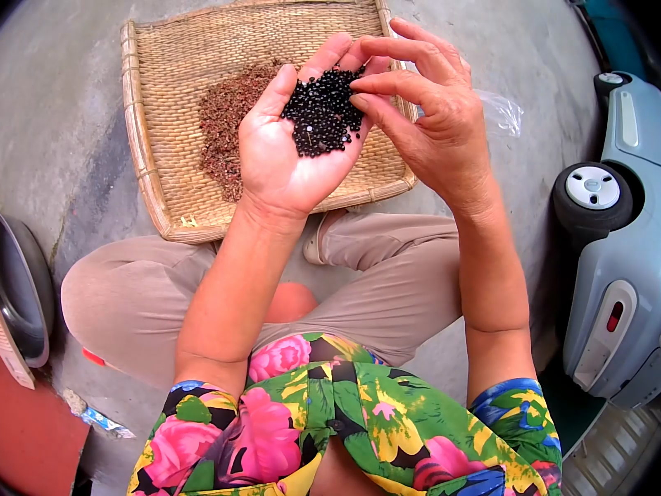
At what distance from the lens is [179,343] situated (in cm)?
22.4

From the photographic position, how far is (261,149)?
15.0 centimetres

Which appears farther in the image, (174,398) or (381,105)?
(174,398)

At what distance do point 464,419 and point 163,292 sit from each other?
32.0cm

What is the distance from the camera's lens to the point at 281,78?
0.460 ft

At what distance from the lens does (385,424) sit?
6.85 inches

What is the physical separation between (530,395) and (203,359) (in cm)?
33.5

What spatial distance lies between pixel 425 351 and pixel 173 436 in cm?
101.8

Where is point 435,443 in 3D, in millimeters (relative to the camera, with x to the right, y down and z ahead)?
(91, 161, 153)

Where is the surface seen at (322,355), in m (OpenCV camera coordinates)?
(-0.009, 0.144, 0.320)

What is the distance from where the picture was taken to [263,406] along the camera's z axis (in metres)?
0.184

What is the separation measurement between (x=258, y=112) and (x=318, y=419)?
0.239 metres

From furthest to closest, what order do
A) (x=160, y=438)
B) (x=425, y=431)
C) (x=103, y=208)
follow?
(x=103, y=208) → (x=425, y=431) → (x=160, y=438)

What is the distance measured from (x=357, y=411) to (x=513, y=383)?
6.24 inches

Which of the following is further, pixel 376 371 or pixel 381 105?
pixel 376 371

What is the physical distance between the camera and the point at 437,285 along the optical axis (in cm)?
29.8

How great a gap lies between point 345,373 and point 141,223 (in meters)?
0.572

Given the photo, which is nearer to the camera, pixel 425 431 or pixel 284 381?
pixel 425 431

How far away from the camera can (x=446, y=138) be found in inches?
5.04

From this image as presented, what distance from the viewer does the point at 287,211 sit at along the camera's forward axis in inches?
7.16

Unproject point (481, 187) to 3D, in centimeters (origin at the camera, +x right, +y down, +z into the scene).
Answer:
(10.2, -4.1, 14.6)

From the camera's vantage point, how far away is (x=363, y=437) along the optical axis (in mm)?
163

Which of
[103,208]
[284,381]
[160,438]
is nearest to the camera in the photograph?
[160,438]
